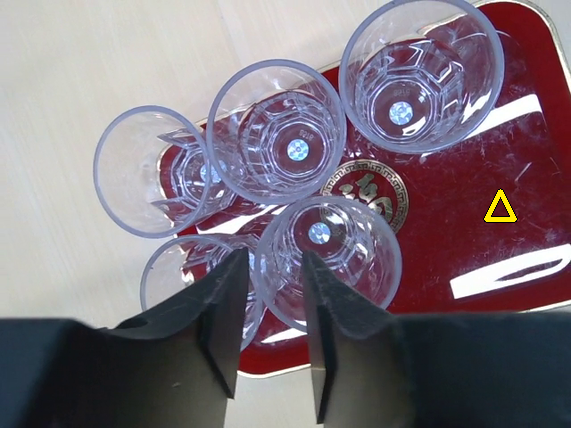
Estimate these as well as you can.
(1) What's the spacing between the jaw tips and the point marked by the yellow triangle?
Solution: 5.6 in
